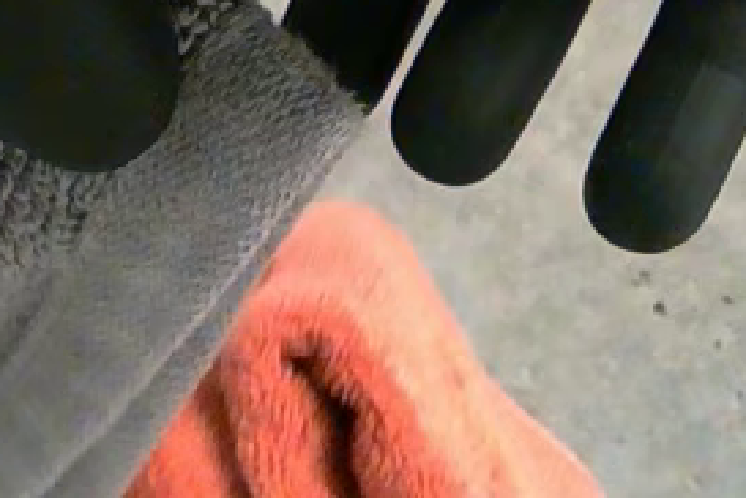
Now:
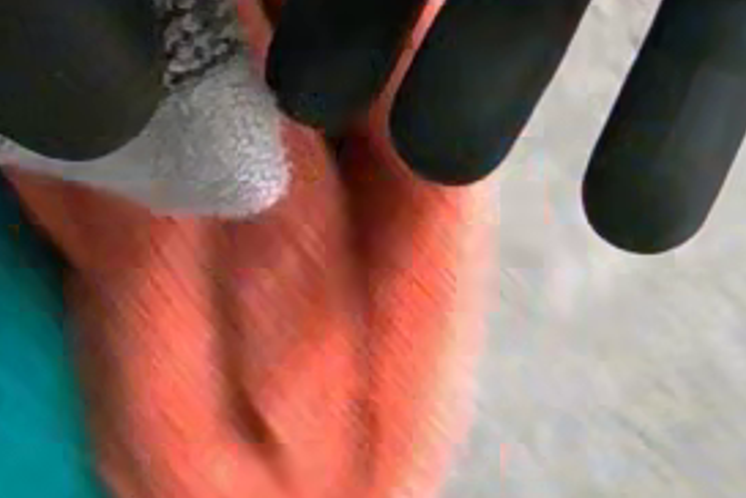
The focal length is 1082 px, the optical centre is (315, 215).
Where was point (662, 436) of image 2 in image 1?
out of view
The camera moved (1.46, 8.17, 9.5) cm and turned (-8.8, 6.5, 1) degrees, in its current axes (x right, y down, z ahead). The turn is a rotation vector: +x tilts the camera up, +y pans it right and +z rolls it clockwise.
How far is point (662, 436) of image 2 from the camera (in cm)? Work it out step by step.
In image 1: out of view, so can't triangulate
Depth ≈ 70.4 cm
